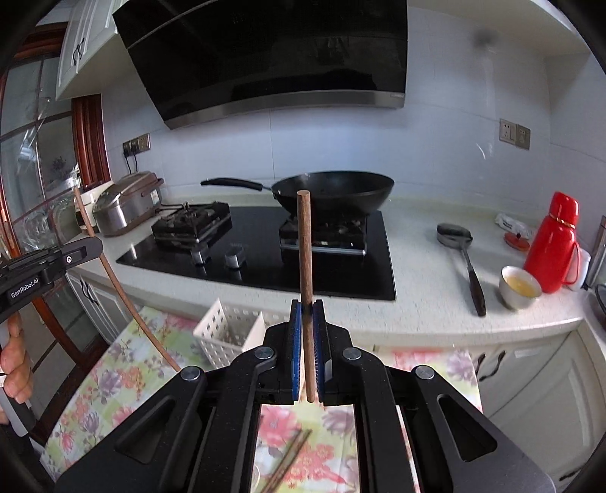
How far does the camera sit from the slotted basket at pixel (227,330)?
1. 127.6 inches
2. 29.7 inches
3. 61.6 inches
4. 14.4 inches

4

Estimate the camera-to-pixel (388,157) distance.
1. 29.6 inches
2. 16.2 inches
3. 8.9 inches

1

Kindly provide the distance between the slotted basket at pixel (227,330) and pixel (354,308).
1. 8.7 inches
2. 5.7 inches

1

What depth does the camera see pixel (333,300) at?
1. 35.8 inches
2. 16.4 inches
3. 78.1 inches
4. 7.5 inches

2

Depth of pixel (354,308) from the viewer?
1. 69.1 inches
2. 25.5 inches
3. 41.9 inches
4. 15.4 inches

4

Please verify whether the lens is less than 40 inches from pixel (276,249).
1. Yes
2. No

1

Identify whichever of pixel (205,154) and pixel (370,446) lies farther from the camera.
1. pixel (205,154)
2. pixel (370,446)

1

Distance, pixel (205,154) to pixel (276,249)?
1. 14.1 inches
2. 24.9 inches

2

